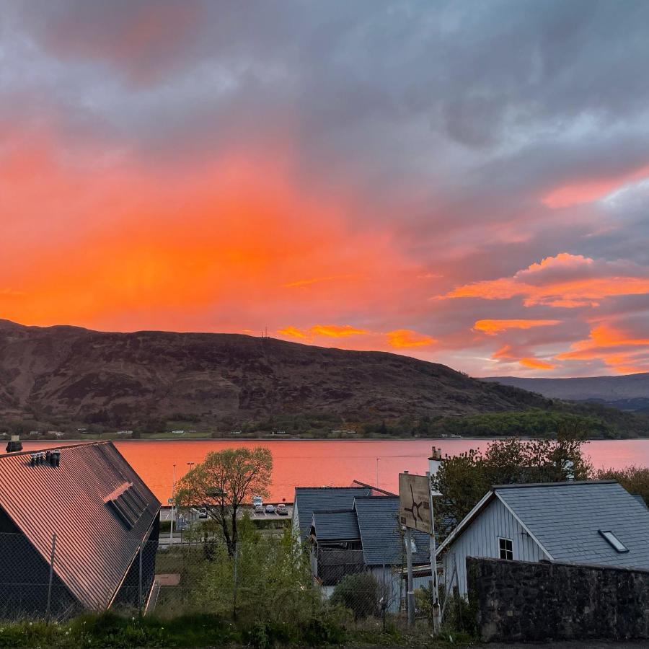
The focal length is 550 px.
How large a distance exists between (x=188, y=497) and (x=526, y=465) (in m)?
25.8

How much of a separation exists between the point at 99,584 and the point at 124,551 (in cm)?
530

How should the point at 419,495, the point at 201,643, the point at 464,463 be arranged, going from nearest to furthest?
the point at 201,643 < the point at 419,495 < the point at 464,463

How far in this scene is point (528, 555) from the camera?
17406 mm

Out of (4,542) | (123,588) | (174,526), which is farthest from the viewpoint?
(174,526)

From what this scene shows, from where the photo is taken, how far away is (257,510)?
74.8 metres

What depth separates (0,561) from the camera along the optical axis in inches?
632

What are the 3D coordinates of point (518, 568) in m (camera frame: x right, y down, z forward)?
(3.80, 4.79, 10.76)

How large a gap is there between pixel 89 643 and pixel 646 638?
10901mm

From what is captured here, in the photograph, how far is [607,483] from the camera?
21344 millimetres

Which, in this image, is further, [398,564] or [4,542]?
[398,564]

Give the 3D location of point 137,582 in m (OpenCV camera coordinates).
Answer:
(-8.07, 11.12, 23.64)

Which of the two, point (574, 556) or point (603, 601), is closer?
point (603, 601)

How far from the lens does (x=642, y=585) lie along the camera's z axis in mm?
11539

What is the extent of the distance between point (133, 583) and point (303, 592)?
1516 cm

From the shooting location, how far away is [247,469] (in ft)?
148

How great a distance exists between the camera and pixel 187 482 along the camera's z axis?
44031 mm

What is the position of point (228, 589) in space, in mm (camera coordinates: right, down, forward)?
(-2311, 6361, 13156)

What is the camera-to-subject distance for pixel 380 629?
1092 cm

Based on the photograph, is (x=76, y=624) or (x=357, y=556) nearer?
(x=76, y=624)

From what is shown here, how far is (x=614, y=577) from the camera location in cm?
1136

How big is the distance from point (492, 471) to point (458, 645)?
20.3 m

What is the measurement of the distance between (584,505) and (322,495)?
74.6 ft
